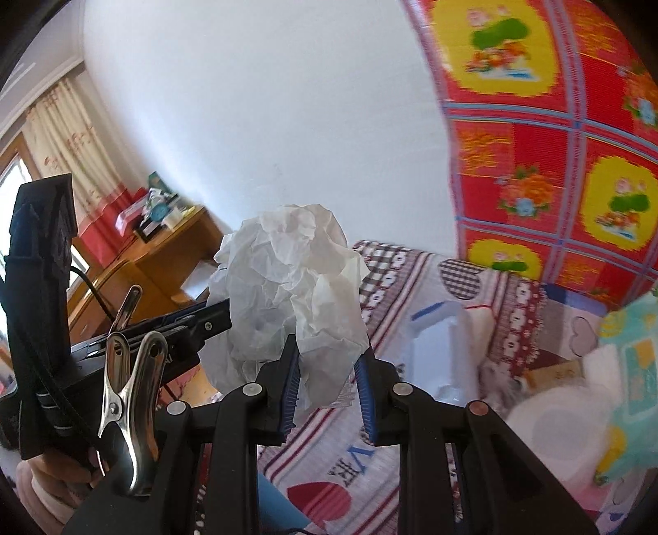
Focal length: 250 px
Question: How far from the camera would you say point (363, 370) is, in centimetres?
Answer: roughly 9.2 centimeters

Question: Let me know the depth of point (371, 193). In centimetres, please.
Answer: roughly 37.7 centimeters

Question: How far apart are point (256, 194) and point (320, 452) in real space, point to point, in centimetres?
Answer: roughly 57.9 centimeters

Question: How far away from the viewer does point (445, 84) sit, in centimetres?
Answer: roughly 17.6 centimeters

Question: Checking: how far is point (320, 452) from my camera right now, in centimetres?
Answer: roughly 23.5 centimeters

